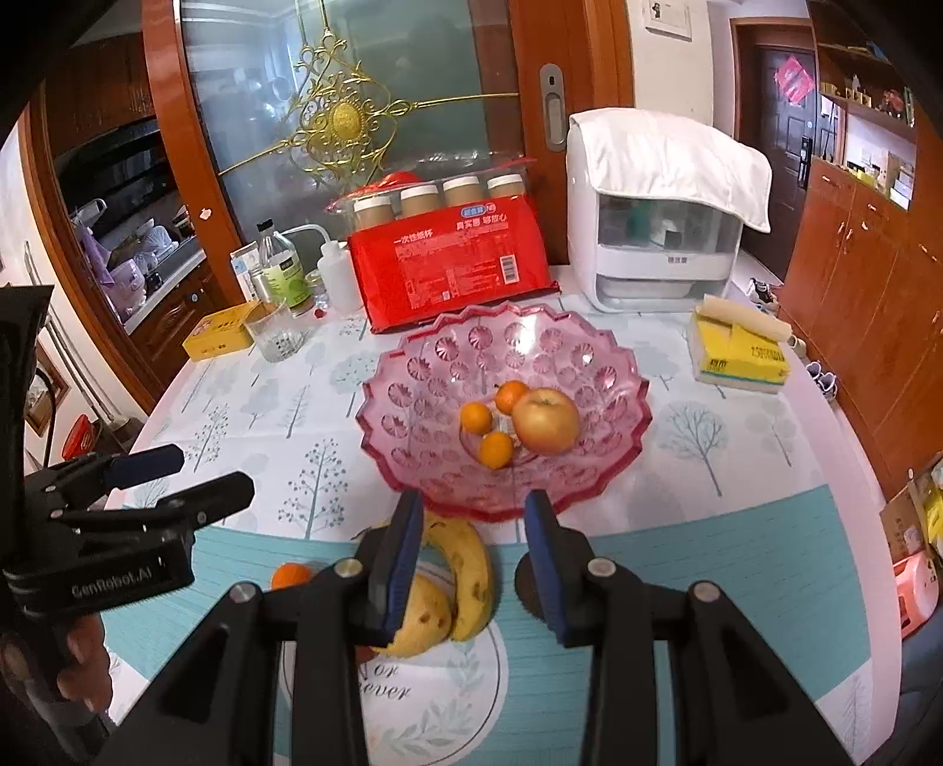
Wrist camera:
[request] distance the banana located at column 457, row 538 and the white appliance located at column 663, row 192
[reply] 43.4 centimeters
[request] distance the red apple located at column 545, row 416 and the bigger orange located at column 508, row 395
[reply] 6.5 centimeters
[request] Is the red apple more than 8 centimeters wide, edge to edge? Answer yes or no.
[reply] No
